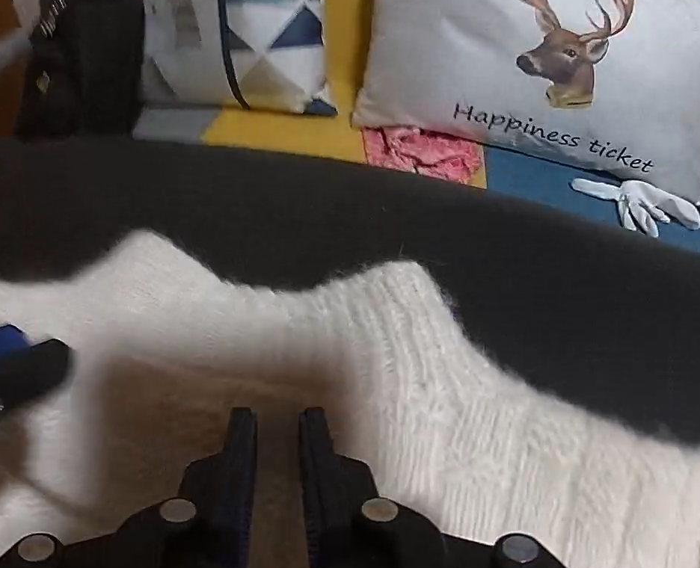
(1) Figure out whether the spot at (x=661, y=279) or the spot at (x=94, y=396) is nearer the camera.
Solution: the spot at (x=94, y=396)
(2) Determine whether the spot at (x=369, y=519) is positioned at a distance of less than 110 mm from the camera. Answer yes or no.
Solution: yes
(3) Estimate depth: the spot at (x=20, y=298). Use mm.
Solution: 168 mm
